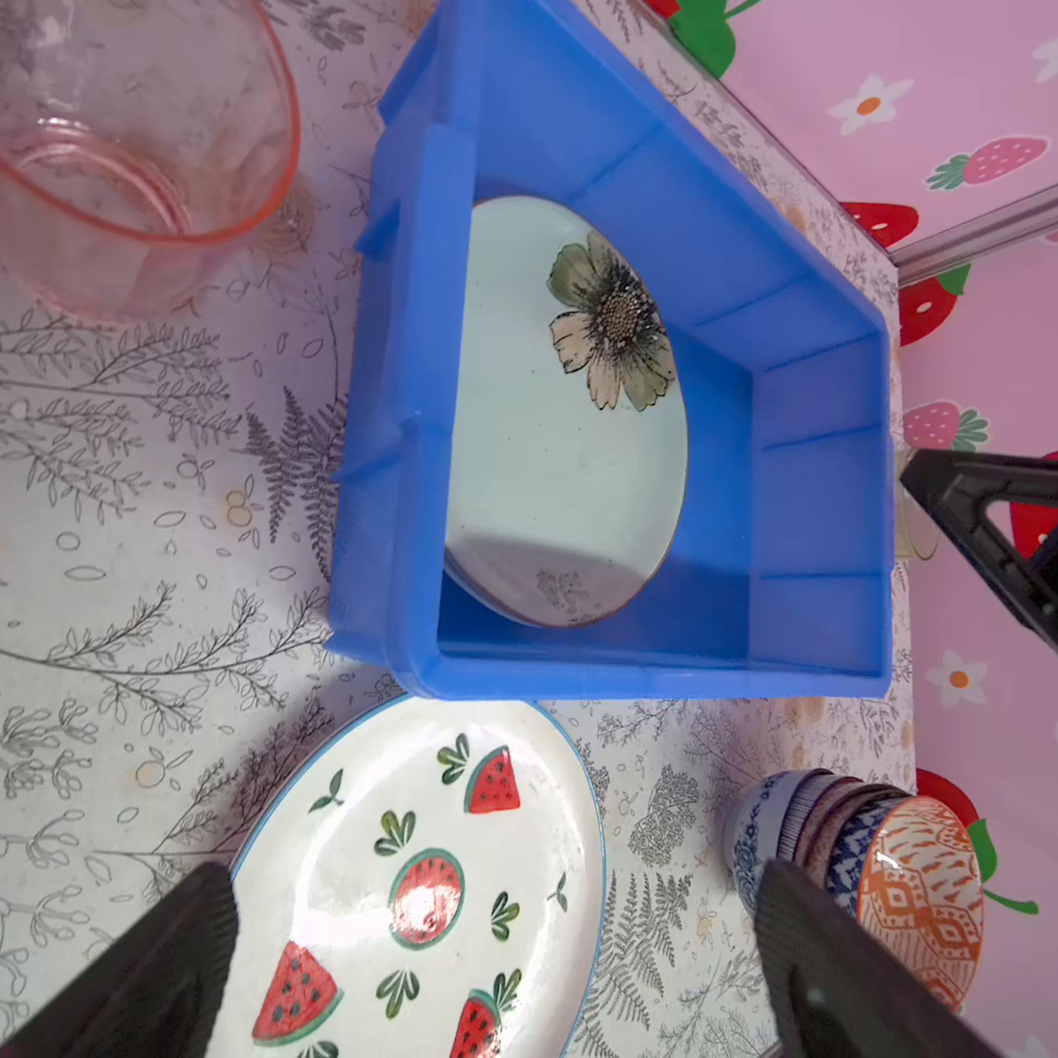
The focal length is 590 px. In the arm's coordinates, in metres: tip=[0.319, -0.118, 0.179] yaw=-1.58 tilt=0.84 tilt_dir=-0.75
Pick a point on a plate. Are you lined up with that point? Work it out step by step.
Plate: at (568, 475)
Spot straight below the gripper: (223, 742)
Offset right in the picture ~ 0.155 m
Offset up in the picture ~ 0.113 m
Picture right, in the arm's axes = (cos(yaw), sin(yaw)) = (cos(-1.58), sin(-1.58)) = (-0.009, -1.000)
Picture up, in the arm's axes = (-sin(yaw), cos(yaw)) = (1.000, -0.009)
Move = offset right * picture right + offset up * picture up = 0.155 * (-0.009, -1.000) + 0.113 * (1.000, -0.009) = (0.112, -0.156) m
Goal = tip + move = (0.319, -0.118) + (0.112, -0.156) = (0.431, -0.274) m
Length of the move = sqrt(0.112**2 + (-0.156)**2) = 0.192 m
Lined up (within 0.02 m)? 0.192 >= 0.02, so no
